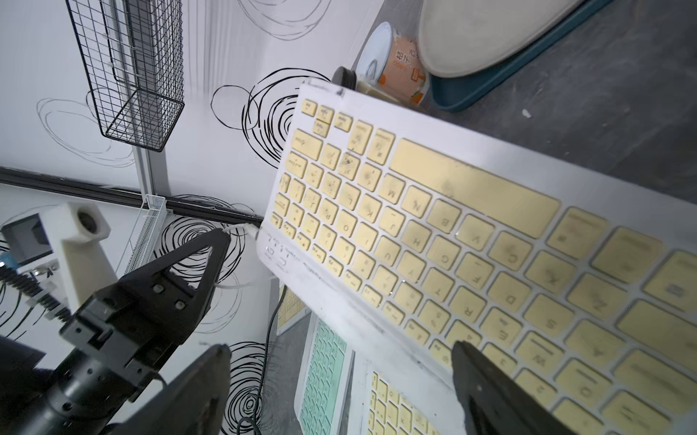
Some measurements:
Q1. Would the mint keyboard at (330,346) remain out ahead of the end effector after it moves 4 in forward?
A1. yes

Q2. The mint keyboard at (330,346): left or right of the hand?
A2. Should be left.

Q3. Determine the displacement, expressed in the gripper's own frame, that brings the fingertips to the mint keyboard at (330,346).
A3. Move 0.7 in left, 8.9 in down and 6.9 in forward.

